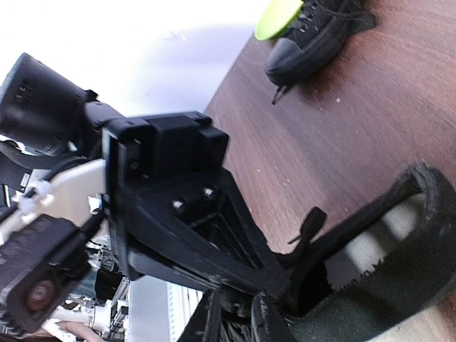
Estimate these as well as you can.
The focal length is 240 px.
Should a centred tool travel towards or away from the right side of the frame to grab the shoe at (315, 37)?

Towards.

To bring the shoe to the middle of the view, should the viewport pan right or left?

Right.

